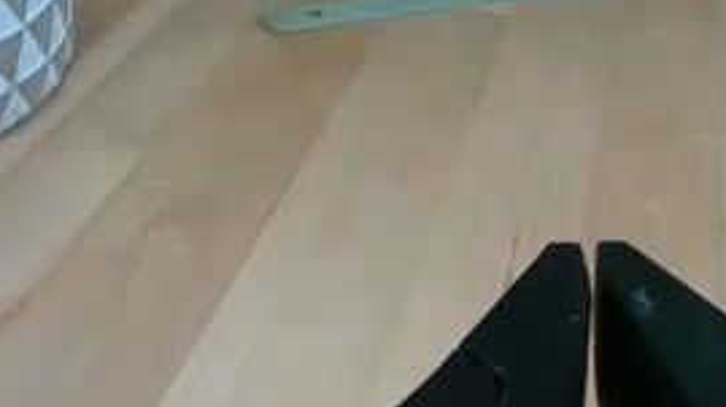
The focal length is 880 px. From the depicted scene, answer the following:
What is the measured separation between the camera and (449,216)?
0.278 meters

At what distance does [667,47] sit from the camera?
1.183 feet

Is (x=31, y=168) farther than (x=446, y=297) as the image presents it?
Yes

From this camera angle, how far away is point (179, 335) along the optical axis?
242 millimetres

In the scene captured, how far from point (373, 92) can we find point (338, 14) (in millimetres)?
52

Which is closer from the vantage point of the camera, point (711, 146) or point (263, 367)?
point (263, 367)

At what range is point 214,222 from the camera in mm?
273

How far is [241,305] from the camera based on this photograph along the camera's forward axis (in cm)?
25.0

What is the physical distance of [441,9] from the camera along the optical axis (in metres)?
0.371

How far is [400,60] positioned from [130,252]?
13.1 centimetres

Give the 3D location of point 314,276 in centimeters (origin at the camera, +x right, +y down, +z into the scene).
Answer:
(-1.3, 2.0, 25.8)

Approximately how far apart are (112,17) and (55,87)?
53 millimetres

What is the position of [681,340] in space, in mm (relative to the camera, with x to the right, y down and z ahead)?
(28, 12, 75)

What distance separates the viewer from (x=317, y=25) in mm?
354

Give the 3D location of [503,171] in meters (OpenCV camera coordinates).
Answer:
(0.048, -0.011, 0.296)

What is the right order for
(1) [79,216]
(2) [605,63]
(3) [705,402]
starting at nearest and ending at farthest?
1. (3) [705,402]
2. (1) [79,216]
3. (2) [605,63]

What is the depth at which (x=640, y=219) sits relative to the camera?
0.282 meters

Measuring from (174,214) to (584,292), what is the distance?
0.665 ft

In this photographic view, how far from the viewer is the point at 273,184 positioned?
28.6 cm

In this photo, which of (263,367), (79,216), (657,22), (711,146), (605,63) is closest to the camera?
(263,367)

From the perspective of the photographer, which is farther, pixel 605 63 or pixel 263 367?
pixel 605 63

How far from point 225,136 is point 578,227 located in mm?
121

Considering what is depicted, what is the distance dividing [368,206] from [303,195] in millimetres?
21
